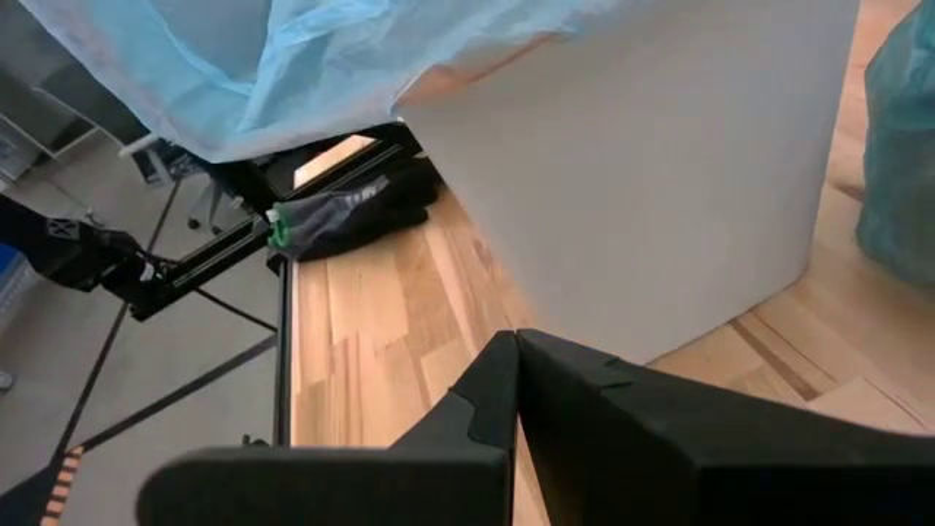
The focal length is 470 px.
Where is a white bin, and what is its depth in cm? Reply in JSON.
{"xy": [628, 154], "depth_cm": 21.1}
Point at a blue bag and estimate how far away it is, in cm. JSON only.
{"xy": [897, 216], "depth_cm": 25.3}
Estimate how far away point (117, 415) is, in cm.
212.2
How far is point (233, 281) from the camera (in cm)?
246.9
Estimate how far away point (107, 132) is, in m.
2.472
